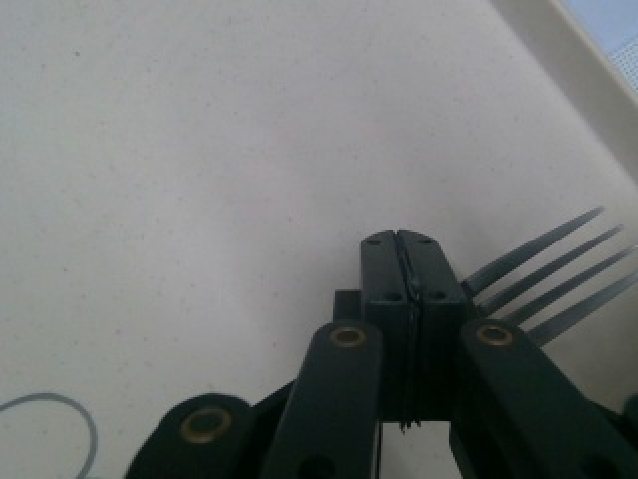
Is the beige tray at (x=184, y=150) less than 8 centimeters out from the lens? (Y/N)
N.
